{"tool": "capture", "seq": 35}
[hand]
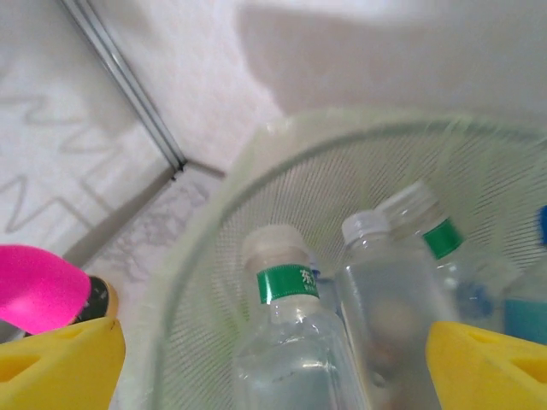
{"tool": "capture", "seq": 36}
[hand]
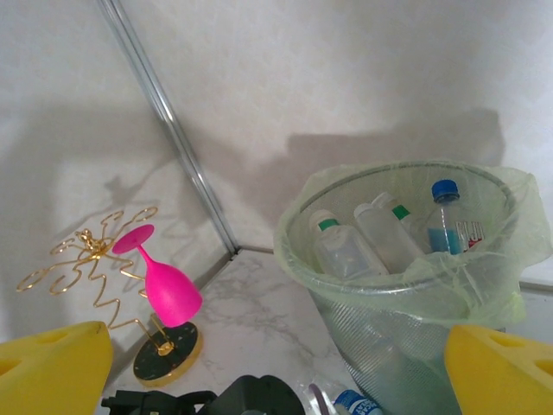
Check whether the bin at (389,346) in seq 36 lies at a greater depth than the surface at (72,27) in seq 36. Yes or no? No
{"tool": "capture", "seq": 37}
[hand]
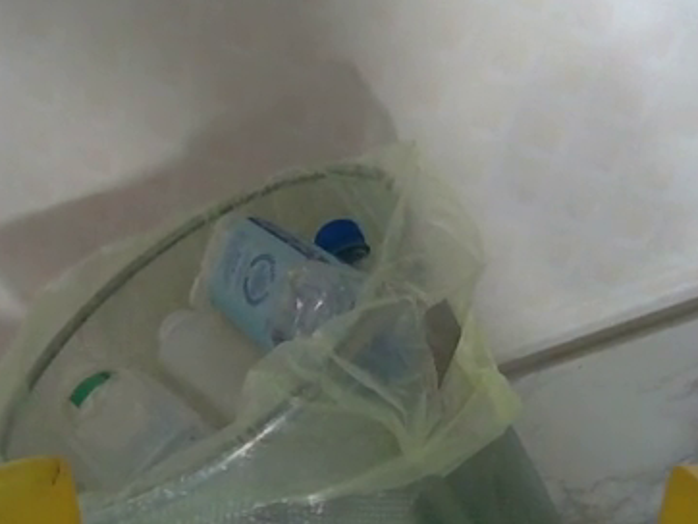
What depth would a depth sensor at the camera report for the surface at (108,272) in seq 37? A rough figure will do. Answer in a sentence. The distance from the camera to the surface at (108,272) in seq 37 comes out to 51 cm.
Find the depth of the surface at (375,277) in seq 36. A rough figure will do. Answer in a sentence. The surface at (375,277) in seq 36 lies at roughly 32 cm from the camera.
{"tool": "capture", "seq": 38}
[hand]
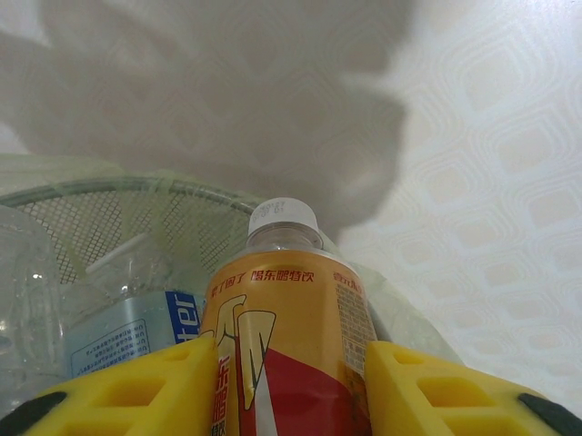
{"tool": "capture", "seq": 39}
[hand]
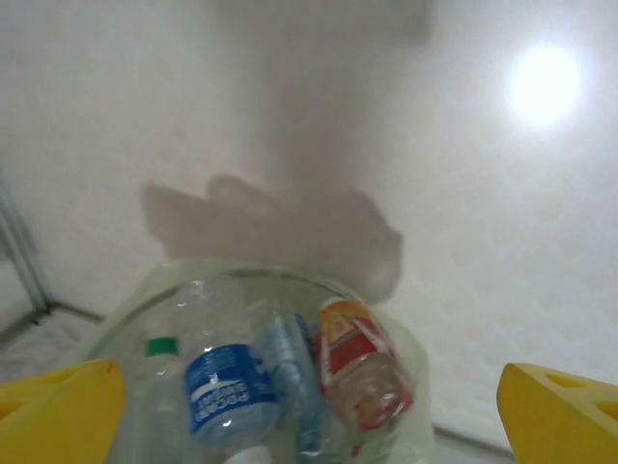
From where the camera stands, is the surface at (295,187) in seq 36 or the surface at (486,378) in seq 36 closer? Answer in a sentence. Between the surface at (295,187) in seq 36 and the surface at (486,378) in seq 36, the one that comes first in depth is the surface at (486,378) in seq 36.
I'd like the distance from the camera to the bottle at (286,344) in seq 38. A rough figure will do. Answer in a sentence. The bottle at (286,344) in seq 38 is at a depth of 9 cm.
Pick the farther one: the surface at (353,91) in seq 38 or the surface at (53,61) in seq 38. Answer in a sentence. Of the pair the surface at (353,91) in seq 38 and the surface at (53,61) in seq 38, the one farther out is the surface at (53,61) in seq 38.
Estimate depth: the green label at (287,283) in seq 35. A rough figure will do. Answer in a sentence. From the lens, the green label at (287,283) in seq 35 is about 18 cm away.
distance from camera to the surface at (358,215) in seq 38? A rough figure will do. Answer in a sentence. Along the camera's viewing axis, the surface at (358,215) in seq 38 is 28 cm out.
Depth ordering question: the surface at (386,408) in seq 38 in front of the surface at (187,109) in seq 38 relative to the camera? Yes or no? Yes
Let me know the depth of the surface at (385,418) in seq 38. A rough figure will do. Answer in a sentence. The depth at the surface at (385,418) in seq 38 is 8 cm.
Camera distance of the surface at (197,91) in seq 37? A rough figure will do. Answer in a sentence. The camera is separated from the surface at (197,91) in seq 37 by 56 cm.
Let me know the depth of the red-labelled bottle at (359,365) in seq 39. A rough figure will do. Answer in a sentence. The red-labelled bottle at (359,365) in seq 39 appears at a camera distance of 25 cm.
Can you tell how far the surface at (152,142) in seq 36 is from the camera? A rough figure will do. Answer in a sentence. The surface at (152,142) in seq 36 appears at a camera distance of 86 cm.
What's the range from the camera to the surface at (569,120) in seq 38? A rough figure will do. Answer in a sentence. Seen from the camera, the surface at (569,120) in seq 38 lies at a depth of 18 cm.
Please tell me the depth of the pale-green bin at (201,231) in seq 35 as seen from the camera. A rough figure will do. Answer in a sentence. The distance from the camera to the pale-green bin at (201,231) in seq 35 is 19 cm.
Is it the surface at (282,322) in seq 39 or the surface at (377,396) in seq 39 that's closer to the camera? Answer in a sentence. From the camera's viewpoint, the closer of the surface at (282,322) in seq 39 and the surface at (377,396) in seq 39 is the surface at (377,396) in seq 39.
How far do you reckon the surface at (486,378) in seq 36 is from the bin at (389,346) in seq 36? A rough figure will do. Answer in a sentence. A straight line from the surface at (486,378) in seq 36 to the bin at (389,346) in seq 36 would be 32 cm long.
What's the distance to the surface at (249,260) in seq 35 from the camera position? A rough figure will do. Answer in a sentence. The surface at (249,260) in seq 35 is at a depth of 20 cm.
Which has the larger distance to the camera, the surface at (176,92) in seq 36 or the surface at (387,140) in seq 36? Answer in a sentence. Between the surface at (387,140) in seq 36 and the surface at (176,92) in seq 36, the one that lies farther from the camera is the surface at (176,92) in seq 36.
